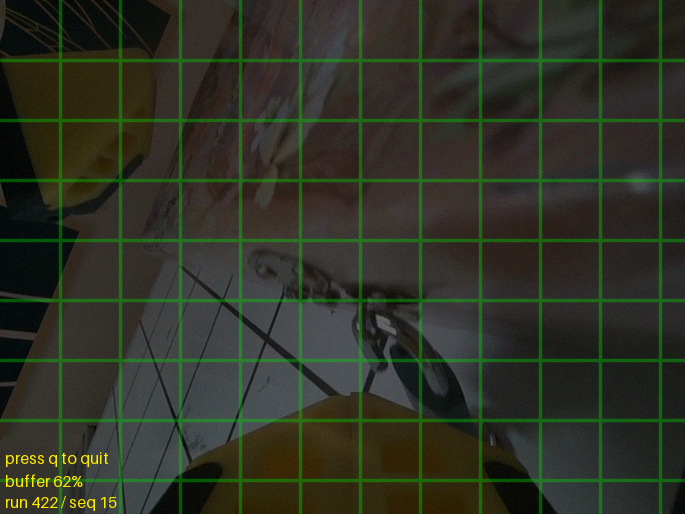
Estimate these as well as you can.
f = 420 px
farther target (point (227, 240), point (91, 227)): Point (91, 227)
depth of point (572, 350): 10.6 centimetres
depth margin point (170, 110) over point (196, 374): 31.0 centimetres
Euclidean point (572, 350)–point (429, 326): 5.0 centimetres
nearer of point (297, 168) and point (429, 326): Point (297, 168)
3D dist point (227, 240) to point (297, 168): 2.4 centimetres
